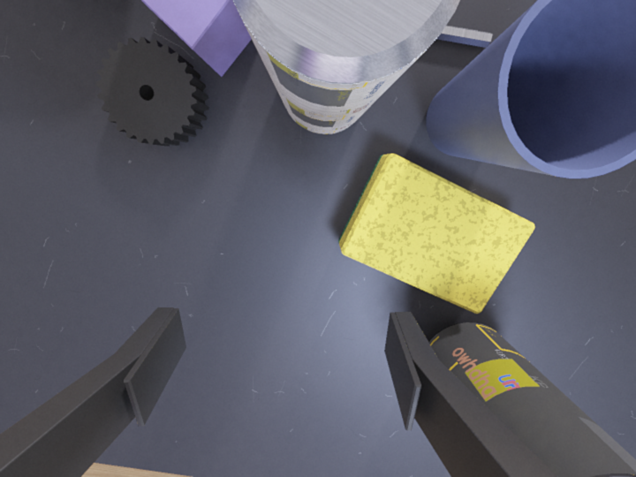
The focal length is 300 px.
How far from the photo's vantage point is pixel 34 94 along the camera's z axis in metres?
0.187

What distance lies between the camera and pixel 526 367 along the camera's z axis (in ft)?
0.580

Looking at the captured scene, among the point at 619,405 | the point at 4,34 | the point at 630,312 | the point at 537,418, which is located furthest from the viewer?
the point at 619,405

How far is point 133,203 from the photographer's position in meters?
0.204

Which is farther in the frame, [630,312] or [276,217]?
[630,312]

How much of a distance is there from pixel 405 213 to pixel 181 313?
0.566ft

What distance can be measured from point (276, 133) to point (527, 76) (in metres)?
0.141

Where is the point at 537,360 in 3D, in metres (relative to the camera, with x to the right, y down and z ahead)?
(0.171, 0.095, 0.238)

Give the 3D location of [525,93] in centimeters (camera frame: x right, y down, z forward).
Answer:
(11.3, -7.9, 16.6)

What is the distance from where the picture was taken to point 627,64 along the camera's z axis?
0.117m

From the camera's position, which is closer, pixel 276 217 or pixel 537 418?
pixel 537 418

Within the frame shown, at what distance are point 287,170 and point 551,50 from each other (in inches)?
5.74

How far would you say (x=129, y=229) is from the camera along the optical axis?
0.208 metres

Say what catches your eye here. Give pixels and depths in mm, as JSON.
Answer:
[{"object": "gear", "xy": [135, 93], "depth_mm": 169}, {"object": "sponge", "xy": [433, 233], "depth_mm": 186}, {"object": "can", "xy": [339, 51], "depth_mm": 64}, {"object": "cup", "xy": [548, 93], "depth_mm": 153}]

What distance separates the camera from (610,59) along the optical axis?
0.400ft

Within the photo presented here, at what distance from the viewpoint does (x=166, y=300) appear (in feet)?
0.726

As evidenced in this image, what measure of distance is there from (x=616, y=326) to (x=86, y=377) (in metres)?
0.326

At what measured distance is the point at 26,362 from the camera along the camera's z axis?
0.761 ft
